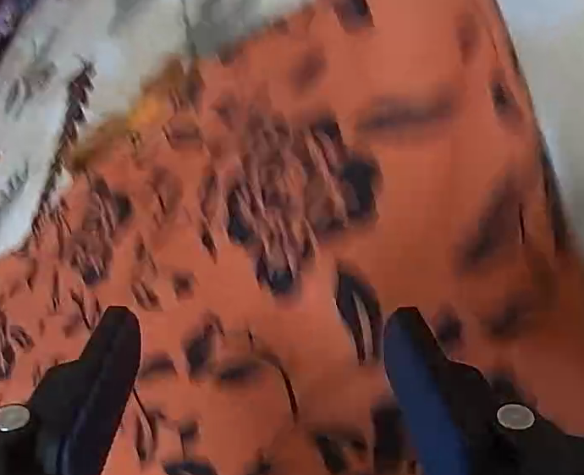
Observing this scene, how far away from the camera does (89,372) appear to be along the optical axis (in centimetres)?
9.4

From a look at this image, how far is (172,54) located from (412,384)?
0.336m

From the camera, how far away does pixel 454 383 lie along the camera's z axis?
0.301ft

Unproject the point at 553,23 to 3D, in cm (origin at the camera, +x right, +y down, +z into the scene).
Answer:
(10.2, -7.9, 17.0)

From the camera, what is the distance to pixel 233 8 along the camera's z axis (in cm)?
33.1

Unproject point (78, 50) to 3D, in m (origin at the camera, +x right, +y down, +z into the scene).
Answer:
(-0.241, -0.207, 0.526)

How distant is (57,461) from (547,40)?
19.9cm

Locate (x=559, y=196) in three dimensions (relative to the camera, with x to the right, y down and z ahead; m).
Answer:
(0.088, -0.011, 0.155)

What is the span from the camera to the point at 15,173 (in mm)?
567

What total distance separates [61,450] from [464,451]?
6.5cm

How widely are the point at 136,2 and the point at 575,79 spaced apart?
1.381 ft

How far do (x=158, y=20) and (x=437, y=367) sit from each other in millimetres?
397

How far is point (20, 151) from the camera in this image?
1.878 ft

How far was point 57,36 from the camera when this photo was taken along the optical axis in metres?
0.596

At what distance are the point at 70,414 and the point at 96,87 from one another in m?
0.436

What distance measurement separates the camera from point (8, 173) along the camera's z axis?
23.16 inches

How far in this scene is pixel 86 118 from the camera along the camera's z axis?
1.460ft

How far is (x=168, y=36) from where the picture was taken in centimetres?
38.2
